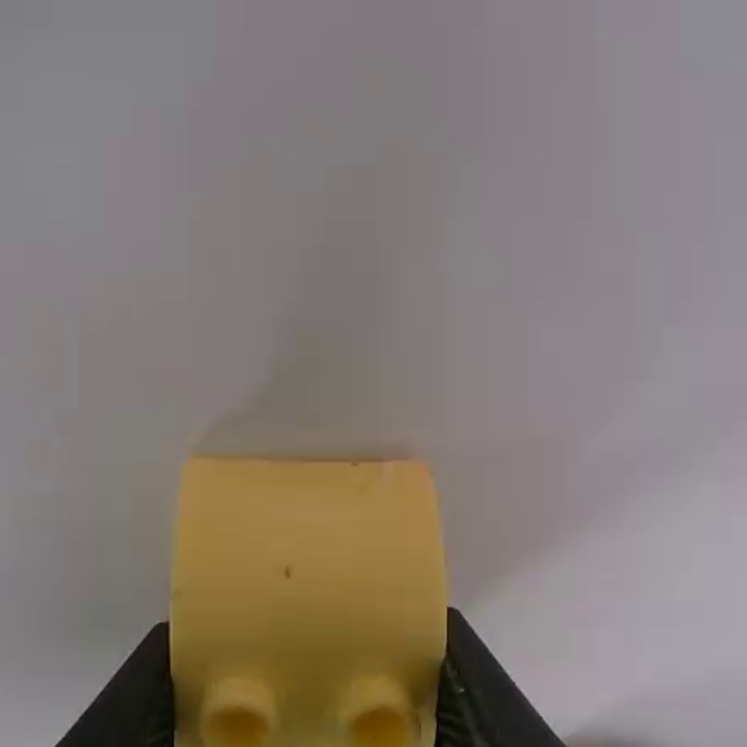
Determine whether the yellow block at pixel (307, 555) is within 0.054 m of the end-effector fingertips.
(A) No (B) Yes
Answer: (B) Yes
